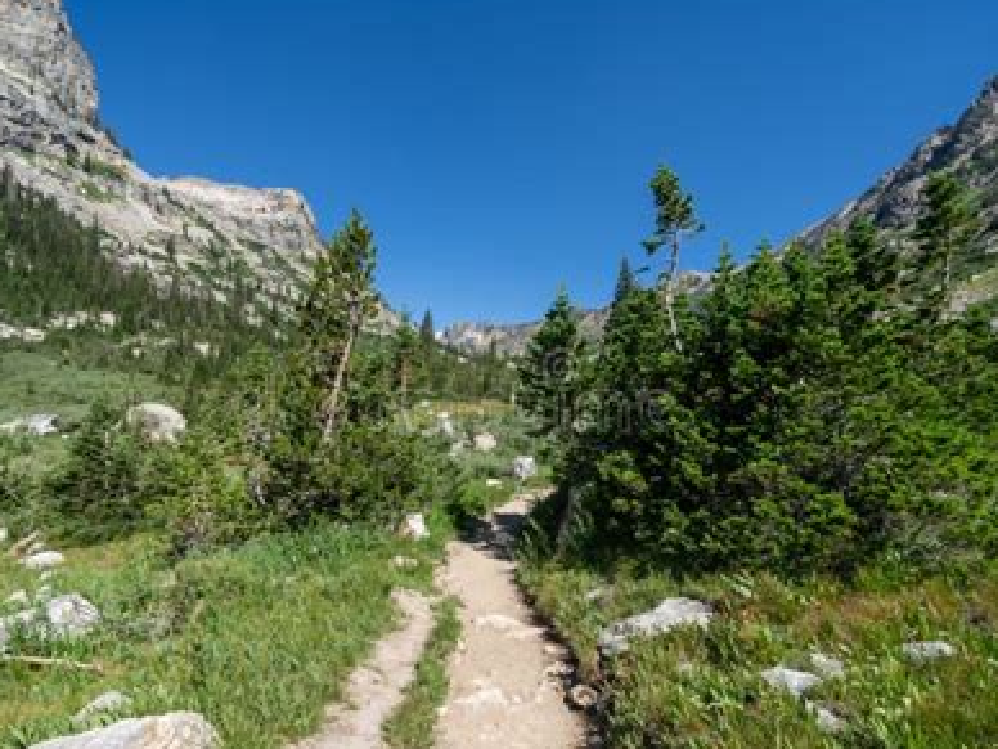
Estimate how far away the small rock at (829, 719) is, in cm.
478.7
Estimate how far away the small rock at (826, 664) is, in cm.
565.2
